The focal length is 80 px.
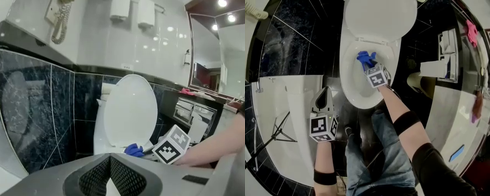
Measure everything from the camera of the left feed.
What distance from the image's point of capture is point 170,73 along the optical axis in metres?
0.789

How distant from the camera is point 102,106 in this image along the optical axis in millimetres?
526

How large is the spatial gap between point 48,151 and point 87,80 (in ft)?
1.757

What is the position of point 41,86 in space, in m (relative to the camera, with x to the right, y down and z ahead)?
(-0.274, -0.053, 0.207)

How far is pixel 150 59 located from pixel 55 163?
99.7 cm

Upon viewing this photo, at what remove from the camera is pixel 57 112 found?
0.337m

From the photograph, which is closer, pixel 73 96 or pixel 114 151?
pixel 114 151

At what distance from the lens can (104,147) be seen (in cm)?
42.7

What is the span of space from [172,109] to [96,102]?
0.646 m

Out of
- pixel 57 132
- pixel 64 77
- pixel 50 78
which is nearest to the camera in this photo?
pixel 50 78

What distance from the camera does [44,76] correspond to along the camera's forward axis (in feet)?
0.726

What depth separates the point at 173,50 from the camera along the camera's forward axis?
2.487 ft

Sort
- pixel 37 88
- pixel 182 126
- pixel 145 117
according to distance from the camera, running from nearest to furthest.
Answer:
pixel 37 88, pixel 145 117, pixel 182 126

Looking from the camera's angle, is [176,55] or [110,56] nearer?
[110,56]

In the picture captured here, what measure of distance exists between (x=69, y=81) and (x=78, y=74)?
11.7 centimetres

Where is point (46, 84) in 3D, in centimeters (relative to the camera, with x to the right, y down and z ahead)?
(-28.2, -6.2, 23.6)

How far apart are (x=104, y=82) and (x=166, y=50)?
67.3 cm

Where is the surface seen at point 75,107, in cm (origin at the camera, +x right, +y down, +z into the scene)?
(-39.2, 6.8, 62.5)

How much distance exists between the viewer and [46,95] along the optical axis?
242 millimetres

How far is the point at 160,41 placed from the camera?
2.325ft

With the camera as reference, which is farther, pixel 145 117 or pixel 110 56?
pixel 110 56

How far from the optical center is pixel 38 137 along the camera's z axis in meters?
0.178

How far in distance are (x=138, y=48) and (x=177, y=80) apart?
506mm
